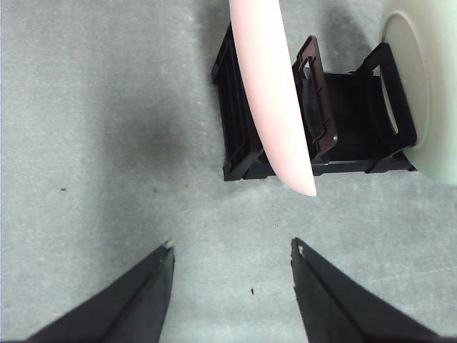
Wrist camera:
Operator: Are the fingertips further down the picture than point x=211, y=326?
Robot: nope
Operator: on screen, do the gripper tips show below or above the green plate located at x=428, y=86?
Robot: below
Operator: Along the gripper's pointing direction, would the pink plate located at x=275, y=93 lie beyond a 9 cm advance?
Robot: nope
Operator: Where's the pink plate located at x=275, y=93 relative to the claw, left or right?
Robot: right
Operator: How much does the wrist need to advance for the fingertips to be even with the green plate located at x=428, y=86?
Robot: 15.1 cm
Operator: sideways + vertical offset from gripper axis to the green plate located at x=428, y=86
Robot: right: 14.8 cm; up: 4.5 cm
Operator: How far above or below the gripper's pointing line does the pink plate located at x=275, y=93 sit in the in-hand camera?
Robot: up: 4.9 cm
